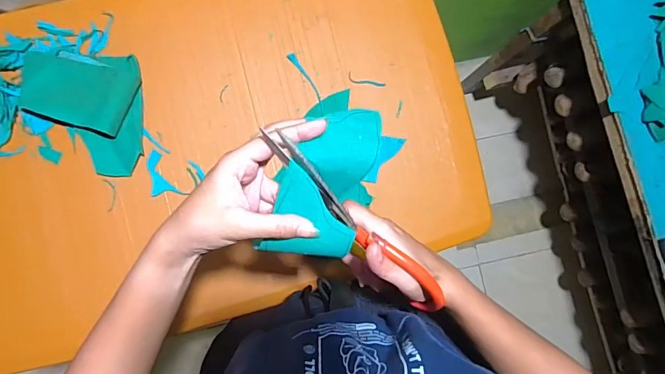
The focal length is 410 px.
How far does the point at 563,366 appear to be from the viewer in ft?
1.197

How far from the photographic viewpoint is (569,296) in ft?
4.426

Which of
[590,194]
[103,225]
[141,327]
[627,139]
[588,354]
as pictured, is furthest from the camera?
[588,354]

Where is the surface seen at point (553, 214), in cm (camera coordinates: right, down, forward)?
(69.5, 8.7, 131.2)

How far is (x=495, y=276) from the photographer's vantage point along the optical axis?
1336mm

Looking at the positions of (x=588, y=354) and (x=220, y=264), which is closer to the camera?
(x=220, y=264)

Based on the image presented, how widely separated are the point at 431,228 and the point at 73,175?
0.506 m

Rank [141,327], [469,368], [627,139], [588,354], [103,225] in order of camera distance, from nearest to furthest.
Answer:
1. [469,368]
2. [141,327]
3. [103,225]
4. [627,139]
5. [588,354]

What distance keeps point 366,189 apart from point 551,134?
791 mm

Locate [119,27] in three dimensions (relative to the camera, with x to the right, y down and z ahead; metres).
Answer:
(-0.303, -0.227, 0.574)

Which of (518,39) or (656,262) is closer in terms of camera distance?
(656,262)

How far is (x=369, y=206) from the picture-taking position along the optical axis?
23.08 inches

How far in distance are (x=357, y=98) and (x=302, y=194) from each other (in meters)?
0.333

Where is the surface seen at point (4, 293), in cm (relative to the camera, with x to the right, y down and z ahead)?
(-41.3, 13.4, 50.5)

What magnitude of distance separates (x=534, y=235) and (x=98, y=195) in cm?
126.7

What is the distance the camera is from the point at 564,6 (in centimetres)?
82.9

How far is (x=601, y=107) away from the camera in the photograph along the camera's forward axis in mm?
785

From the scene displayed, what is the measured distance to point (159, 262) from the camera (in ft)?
0.991

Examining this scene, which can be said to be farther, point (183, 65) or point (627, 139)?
point (627, 139)

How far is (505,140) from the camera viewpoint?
1.348 metres

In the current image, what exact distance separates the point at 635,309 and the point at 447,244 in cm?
61.9

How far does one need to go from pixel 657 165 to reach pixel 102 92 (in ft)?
3.014

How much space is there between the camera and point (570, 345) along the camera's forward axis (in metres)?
1.362
